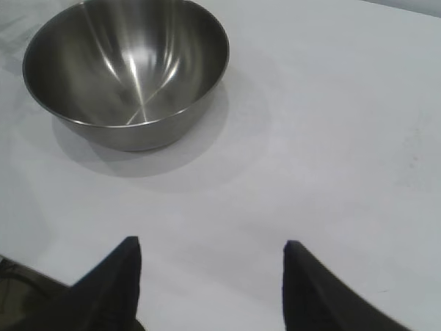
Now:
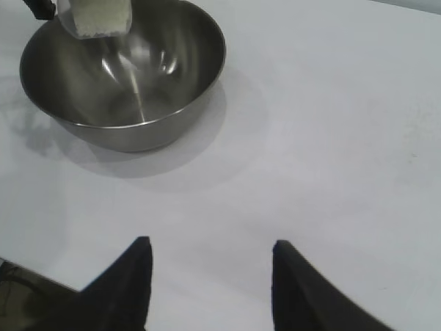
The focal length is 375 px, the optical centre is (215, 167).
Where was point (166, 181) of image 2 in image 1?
[167, 181]
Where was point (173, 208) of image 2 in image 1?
[173, 208]
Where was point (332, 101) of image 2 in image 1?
[335, 104]
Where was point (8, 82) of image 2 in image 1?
[10, 79]
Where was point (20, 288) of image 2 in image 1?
[18, 285]
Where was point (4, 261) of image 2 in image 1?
[2, 258]
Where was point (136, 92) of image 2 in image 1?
[139, 91]
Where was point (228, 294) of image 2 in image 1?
[227, 296]
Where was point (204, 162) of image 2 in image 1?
[205, 163]
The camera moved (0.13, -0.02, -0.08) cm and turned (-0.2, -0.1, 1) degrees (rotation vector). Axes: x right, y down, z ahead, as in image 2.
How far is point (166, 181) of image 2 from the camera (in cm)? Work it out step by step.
Match in image 1: (167, 181)
Lens distortion: small
Corrected for the turn = (167, 181) rotated by (0.2, 0.1, -1) degrees = (168, 181)
Disparity in x = 168 − 166 = 2 px, too small to triangulate
Depth by eye ≈ 29.9 cm
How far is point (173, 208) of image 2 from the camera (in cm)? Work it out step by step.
Match in image 1: (173, 208)
Lens distortion: small
Corrected for the turn = (173, 208) rotated by (0.2, 0.1, -1) degrees = (174, 207)
Disparity in x = 174 − 173 = 1 px, too small to triangulate
Depth by eye ≈ 28.5 cm
